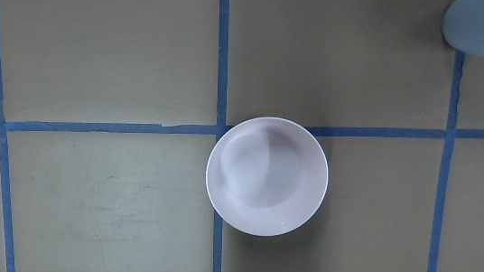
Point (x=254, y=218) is 0.019m above the table.
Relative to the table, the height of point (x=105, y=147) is 0.000m.
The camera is 0.447m above the table.
